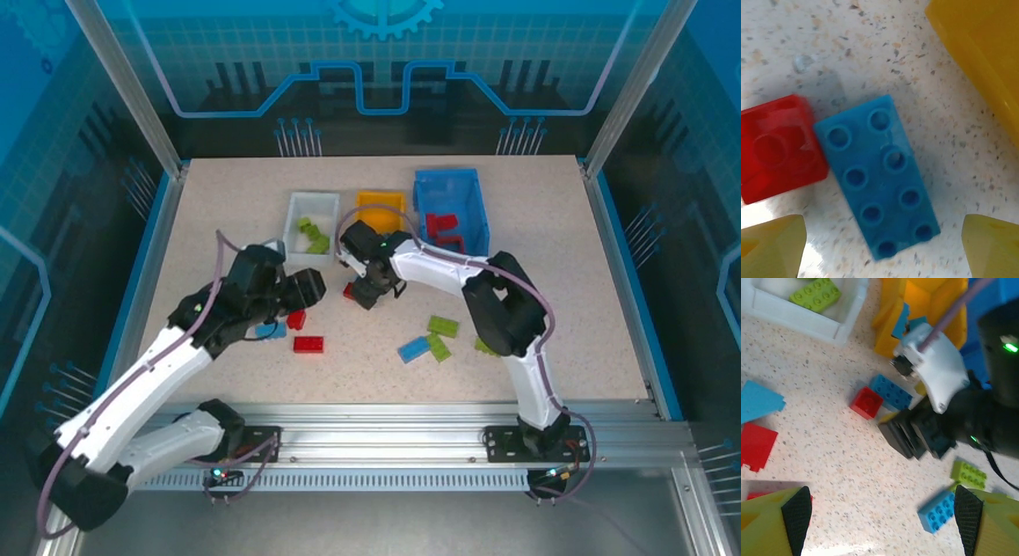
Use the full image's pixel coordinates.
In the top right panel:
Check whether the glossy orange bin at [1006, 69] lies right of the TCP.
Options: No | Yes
Yes
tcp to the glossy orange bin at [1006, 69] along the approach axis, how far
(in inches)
0.3 inches
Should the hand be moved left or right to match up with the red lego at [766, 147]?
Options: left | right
left
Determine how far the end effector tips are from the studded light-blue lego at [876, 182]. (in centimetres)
1.9 centimetres
